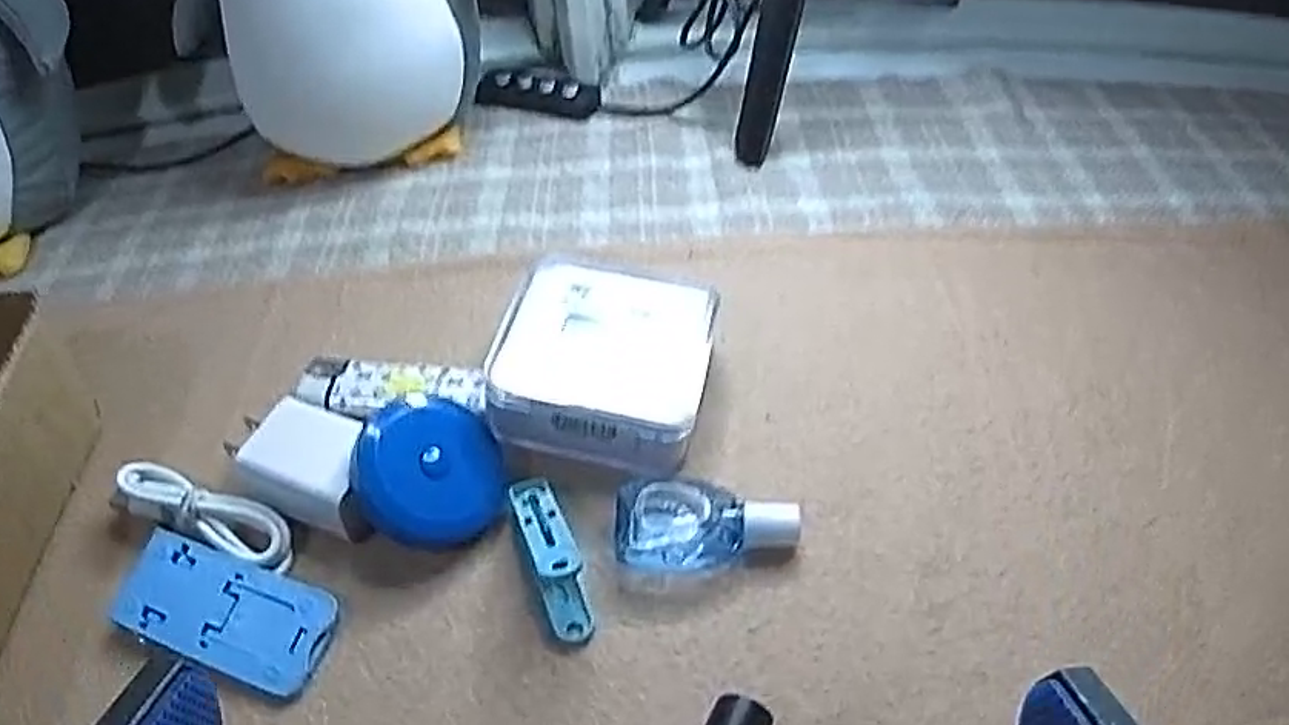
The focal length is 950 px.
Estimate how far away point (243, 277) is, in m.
0.41
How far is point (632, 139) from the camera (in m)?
0.46
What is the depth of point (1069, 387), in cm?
32.0
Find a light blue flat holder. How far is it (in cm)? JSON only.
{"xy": [223, 613], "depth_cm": 27.6}
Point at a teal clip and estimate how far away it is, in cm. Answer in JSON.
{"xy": [548, 559], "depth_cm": 26.1}
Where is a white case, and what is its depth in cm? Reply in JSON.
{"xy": [602, 350], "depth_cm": 31.2}
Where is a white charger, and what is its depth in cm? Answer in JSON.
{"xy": [294, 467], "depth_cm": 29.5}
